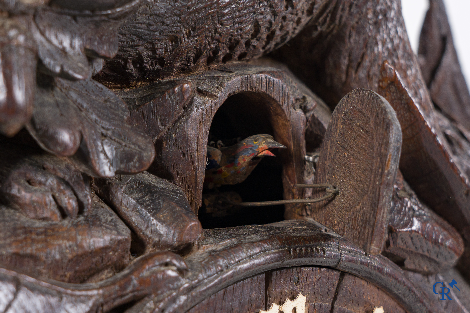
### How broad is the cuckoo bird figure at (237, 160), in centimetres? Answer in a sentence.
The cuckoo bird figure at (237, 160) measures 1.4 cm across.

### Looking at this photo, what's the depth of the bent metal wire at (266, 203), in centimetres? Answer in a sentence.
The camera sees the bent metal wire at (266, 203) at a depth of 19.7 cm.

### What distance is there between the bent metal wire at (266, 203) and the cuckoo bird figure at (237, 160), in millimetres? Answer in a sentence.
As the crow flies, the bent metal wire at (266, 203) to the cuckoo bird figure at (237, 160) is 20 mm.

